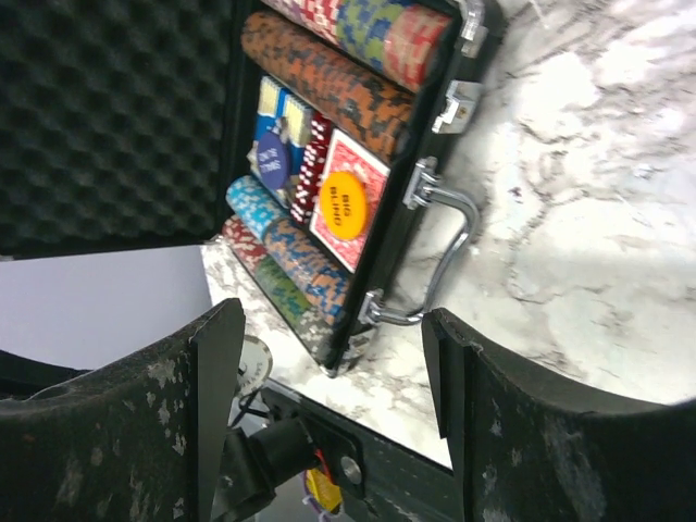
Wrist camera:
### Camera distance of point (487, 190)?
1: 51 cm
2: 25 cm
3: 103 cm
2: 25 cm

### Camera distance of point (614, 400)?
1: 39 cm
2: 12 cm
3: 7 cm
4: 22 cm
3: 7 cm

### Camera distance of point (16, 171)?
1: 214 cm
2: 117 cm
3: 64 cm
4: 35 cm
4: 35 cm

